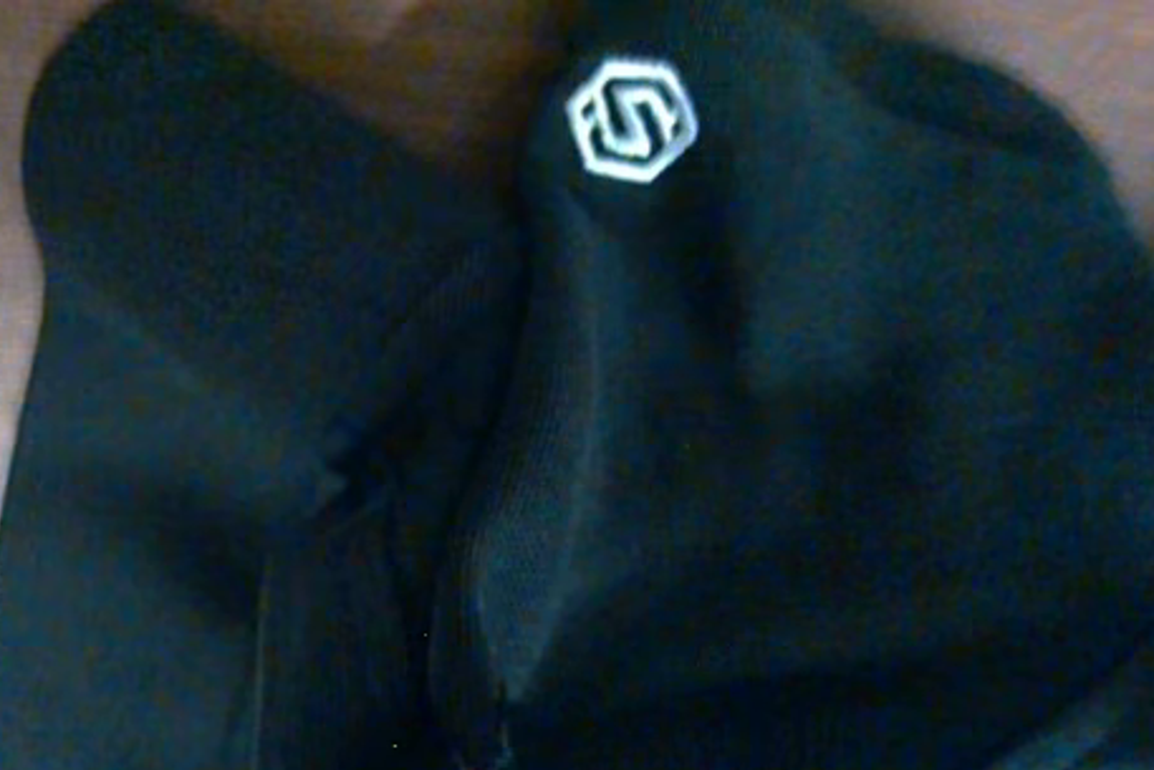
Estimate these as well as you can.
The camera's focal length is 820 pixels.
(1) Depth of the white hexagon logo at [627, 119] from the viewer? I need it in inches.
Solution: 5.5
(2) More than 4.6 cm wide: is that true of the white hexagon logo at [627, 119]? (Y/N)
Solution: N.
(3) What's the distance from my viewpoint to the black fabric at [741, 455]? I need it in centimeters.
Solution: 17.0
